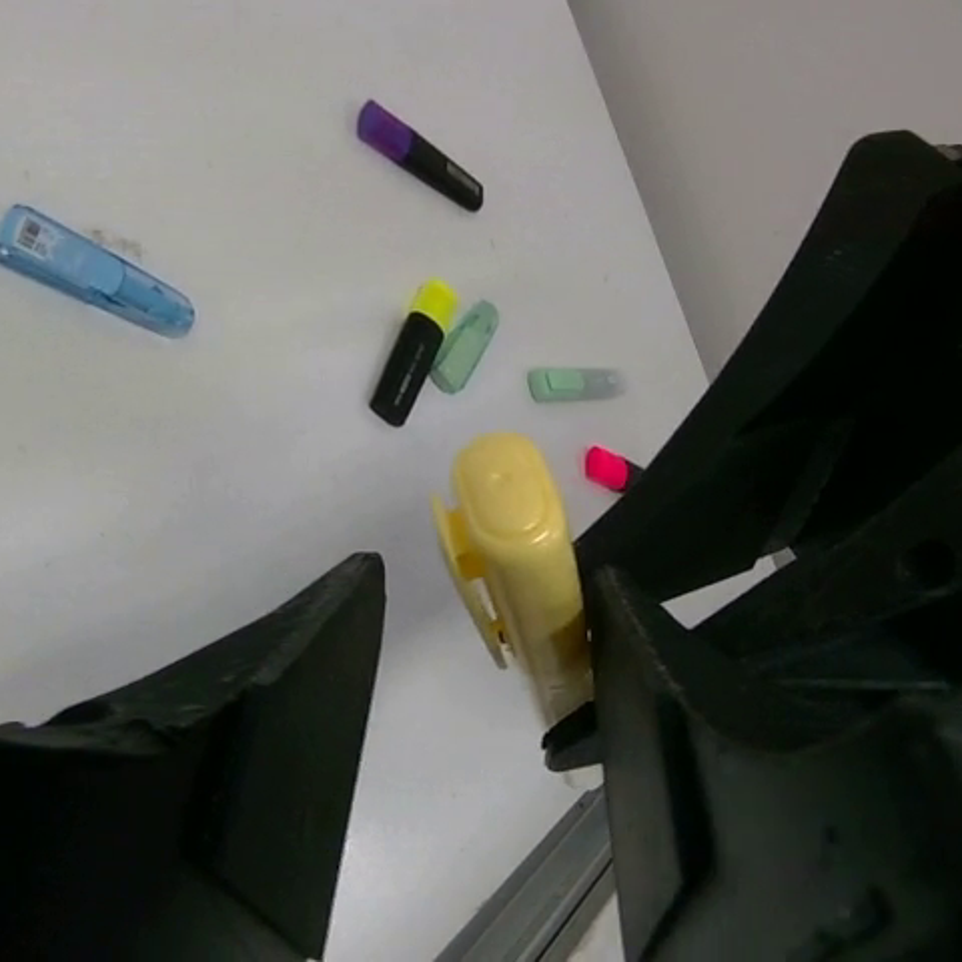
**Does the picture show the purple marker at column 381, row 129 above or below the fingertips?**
above

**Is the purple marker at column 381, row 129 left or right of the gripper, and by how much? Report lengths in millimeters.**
81 left

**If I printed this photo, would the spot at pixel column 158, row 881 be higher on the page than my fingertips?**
no

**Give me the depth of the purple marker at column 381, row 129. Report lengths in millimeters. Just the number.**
499

